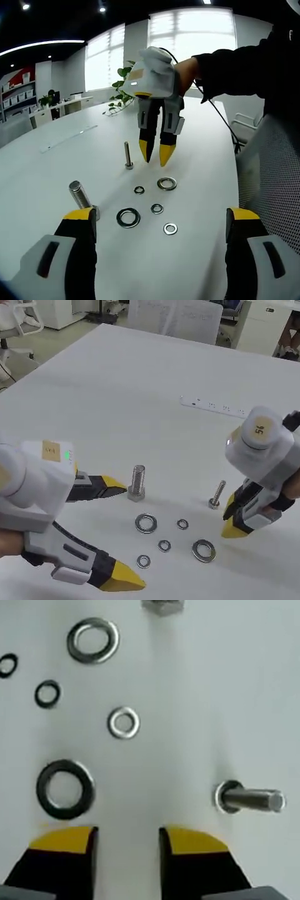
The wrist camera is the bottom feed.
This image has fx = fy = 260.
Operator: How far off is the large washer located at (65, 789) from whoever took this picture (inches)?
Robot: 5.8 in
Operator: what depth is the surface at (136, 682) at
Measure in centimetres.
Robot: 15.9 cm
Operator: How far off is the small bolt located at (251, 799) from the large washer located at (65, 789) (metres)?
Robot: 0.101 m
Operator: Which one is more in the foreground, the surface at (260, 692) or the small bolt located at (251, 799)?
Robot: the small bolt located at (251, 799)
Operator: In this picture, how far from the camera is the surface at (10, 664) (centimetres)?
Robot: 15.7 cm
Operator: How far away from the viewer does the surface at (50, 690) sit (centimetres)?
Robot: 15.6 cm
